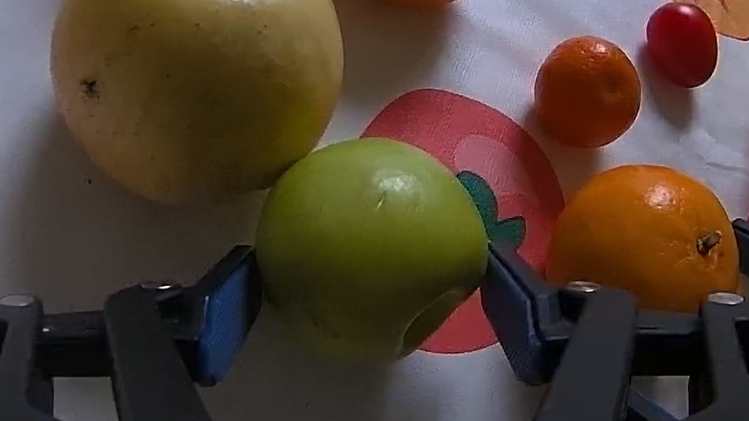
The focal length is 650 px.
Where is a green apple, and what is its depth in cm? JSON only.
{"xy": [371, 241], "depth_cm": 12.1}
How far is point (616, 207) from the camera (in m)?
0.167
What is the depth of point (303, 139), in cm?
14.6
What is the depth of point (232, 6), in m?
0.132
